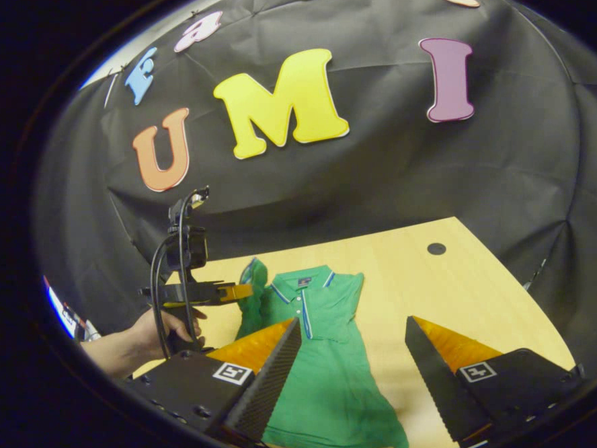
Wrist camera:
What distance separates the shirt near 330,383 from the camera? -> The depth is 28.3 centimetres.
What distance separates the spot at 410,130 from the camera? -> The depth is 46.3 centimetres.
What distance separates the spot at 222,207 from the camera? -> The depth is 69.9 centimetres.
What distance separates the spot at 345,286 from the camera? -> The depth is 47.6 centimetres.
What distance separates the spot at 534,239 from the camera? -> The depth is 36.4 centimetres.
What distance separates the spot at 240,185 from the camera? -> The depth is 65.2 centimetres.
